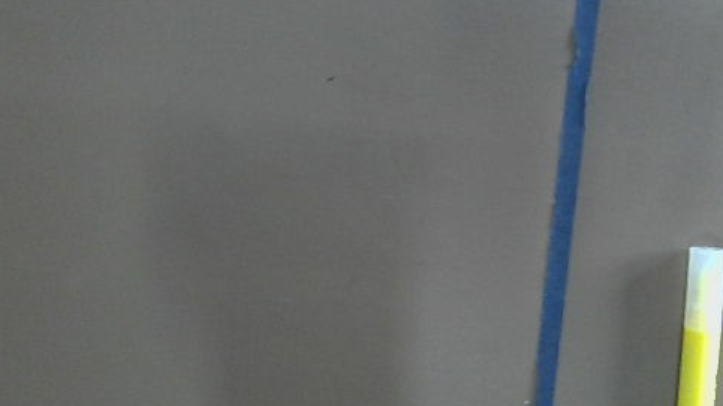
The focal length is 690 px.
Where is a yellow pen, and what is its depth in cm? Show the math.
Pixel: (708, 261)
Endpoints: (679, 393), (714, 396)
Size in pixels = √((714 − 679)² + (396 − 393)²) = 35 px
True size ≈ 1.5 cm
Distance from the camera = focal length × true size ÷ size in pixels = 690 × 1.5 ÷ 35 = 29.6 cm
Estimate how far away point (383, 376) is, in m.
0.319
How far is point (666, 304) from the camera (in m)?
0.312
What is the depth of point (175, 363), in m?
0.322
